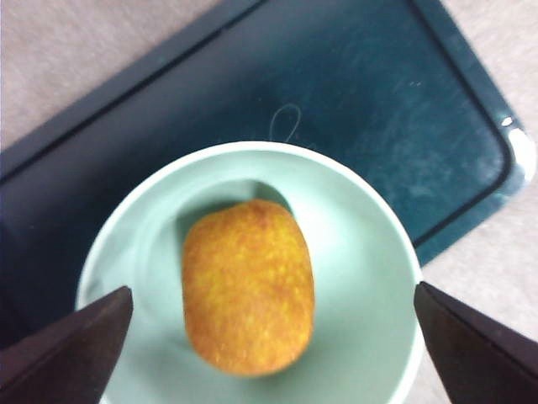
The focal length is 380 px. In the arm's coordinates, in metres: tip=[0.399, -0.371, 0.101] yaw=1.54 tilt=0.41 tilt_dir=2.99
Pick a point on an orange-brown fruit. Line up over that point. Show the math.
Orange-brown fruit: pixel (248, 287)
Going straight down, the gripper lands at: (275, 283)
Gap right in the image ≈ -0.010 m
Gap up in the image ≈ 0.000 m
Image right, in the arm's axes = (cos(yaw), sin(yaw)) = (cos(1.54), sin(1.54)) = (0.031, 1.000)
Image up, in the arm's axes = (-sin(yaw), cos(yaw)) = (-1.000, 0.031)
Move = gap right · image right + gap up · image up = -0.010 · (0.031, 1.000) + 0.000 · (-1.000, 0.031) = (0.000, -0.010) m
Target = tip + move = (0.399, -0.371) + (0.000, -0.010) = (0.399, -0.381) m
Length of the move = √(0.000² + (-0.010)²) = 0.010 m
Lined up before moving (within 0.02 m)? 0.010 < 0.02, so yes
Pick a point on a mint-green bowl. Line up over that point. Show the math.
Mint-green bowl: pixel (361, 253)
Going straight down, the gripper lands at: (275, 283)
Gap right in the image ≈ 0.040 m
Gap up in the image ≈ 0.009 m
Image right, in the arm's axes = (cos(yaw), sin(yaw)) = (cos(1.54), sin(1.54)) = (0.031, 1.000)
Image up, in the arm's axes = (-sin(yaw), cos(yaw)) = (-1.000, 0.031)
Move = gap right · image right + gap up · image up = 0.040 · (0.031, 1.000) + 0.009 · (-1.000, 0.031) = (-0.008, 0.040) m
Target = tip + move = (0.399, -0.371) + (-0.008, 0.040) = (0.391, -0.331) m
Length of the move = √((-0.008)² + 0.040²) = 0.041 m
Lined up before moving (within 0.02 m)? 0.041 ≥ 0.02, so no
